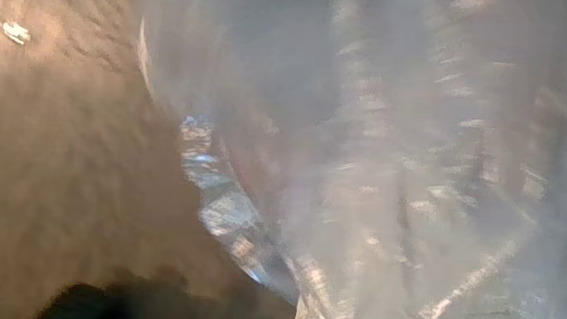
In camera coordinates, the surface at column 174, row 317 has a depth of 692 mm.
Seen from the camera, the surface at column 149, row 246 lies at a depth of 685 mm.
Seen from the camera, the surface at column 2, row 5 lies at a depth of 677 mm.
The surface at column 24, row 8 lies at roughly 672 mm from the camera.
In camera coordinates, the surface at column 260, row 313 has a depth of 667 mm.
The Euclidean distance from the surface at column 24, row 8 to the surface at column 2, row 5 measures 26 mm.
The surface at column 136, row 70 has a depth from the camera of 654 mm.
